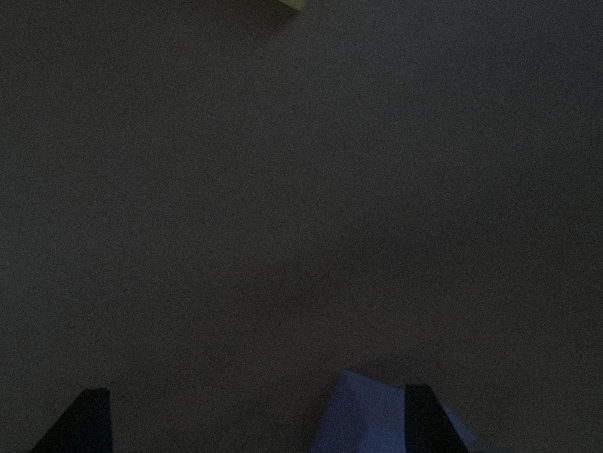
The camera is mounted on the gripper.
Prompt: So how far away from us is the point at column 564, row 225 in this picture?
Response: The distance between the lens and the point at column 564, row 225 is 25.7 cm.

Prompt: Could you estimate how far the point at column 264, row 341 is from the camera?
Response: The point at column 264, row 341 has a depth from the camera of 25.1 cm.

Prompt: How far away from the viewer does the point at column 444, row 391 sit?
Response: Looking through the camera, the point at column 444, row 391 is about 26.1 cm away.

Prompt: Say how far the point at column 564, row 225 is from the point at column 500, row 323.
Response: Between the point at column 564, row 225 and the point at column 500, row 323, the distance is 6.0 cm.

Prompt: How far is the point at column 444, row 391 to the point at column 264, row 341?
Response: The direct distance between the point at column 444, row 391 and the point at column 264, row 341 works out to 9.8 cm.

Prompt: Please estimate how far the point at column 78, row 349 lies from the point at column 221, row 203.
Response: As the crow flies, the point at column 78, row 349 to the point at column 221, row 203 is 10.0 cm.

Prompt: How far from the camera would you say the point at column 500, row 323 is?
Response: The range from the camera to the point at column 500, row 323 is 26.0 cm.

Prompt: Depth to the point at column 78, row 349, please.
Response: In camera coordinates, the point at column 78, row 349 has a depth of 24.2 cm.

